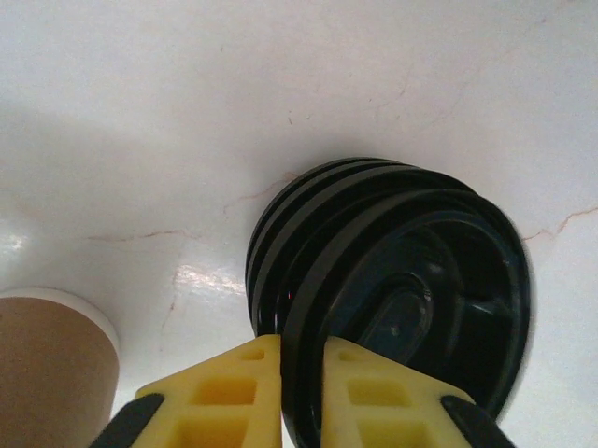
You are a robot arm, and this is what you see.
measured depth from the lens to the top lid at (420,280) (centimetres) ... 12.7
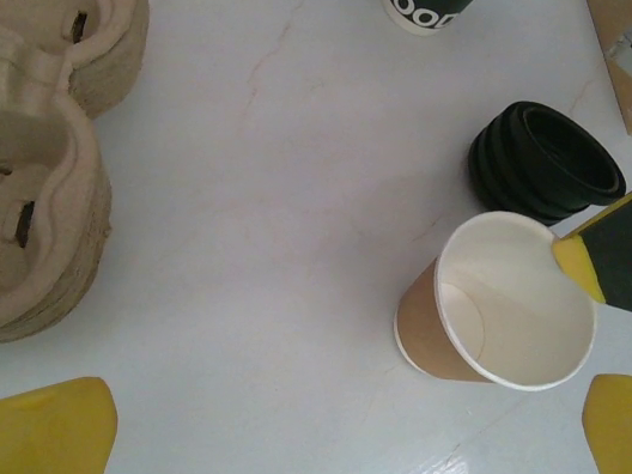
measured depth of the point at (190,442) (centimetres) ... 25.2
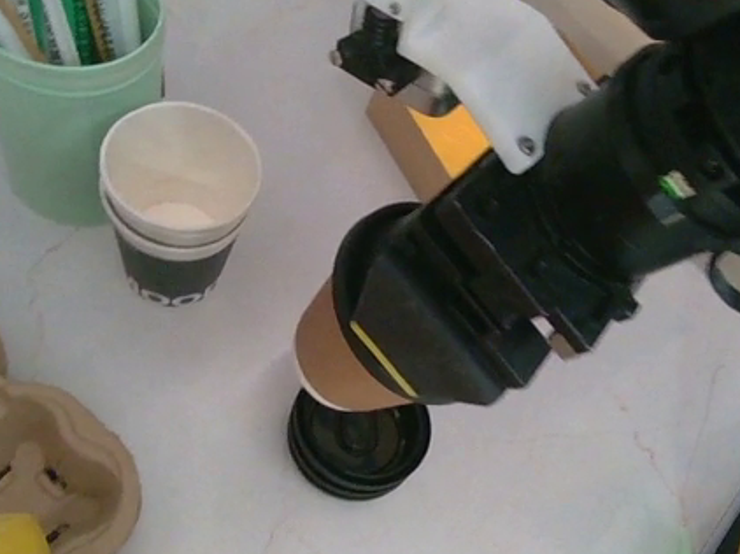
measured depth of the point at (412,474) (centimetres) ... 47.6
